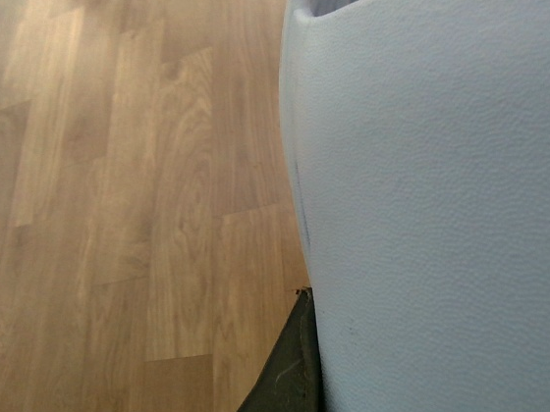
Q: Estimate the distance between the camera and the surface at column 59, row 230. In inches, please. Format: JSON
A: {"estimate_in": 28.9}
Q: how far apart the surface at column 292, row 334 and the surface at column 346, row 303
In inches, please. Format: JSON
A: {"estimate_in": 0.5}
Q: Where along the depth axis is the surface at column 130, row 353, counting from the camera, in inches? Format: JSON
A: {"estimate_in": 23.4}
